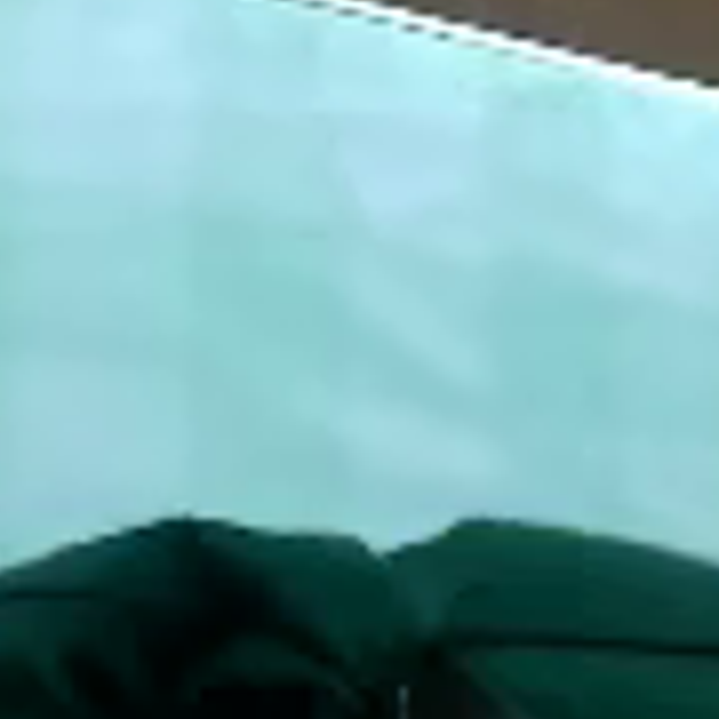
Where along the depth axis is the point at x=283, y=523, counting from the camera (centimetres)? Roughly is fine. about 41 centimetres
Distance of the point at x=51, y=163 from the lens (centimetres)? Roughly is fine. about 40 centimetres
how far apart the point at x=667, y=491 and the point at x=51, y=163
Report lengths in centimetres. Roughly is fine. about 17 centimetres
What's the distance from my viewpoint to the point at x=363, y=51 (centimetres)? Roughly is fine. about 45 centimetres
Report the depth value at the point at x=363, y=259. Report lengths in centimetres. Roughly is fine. about 44 centimetres
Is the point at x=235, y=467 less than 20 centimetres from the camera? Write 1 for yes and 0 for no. 0
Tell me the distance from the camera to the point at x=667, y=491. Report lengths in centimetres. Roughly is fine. about 46 centimetres
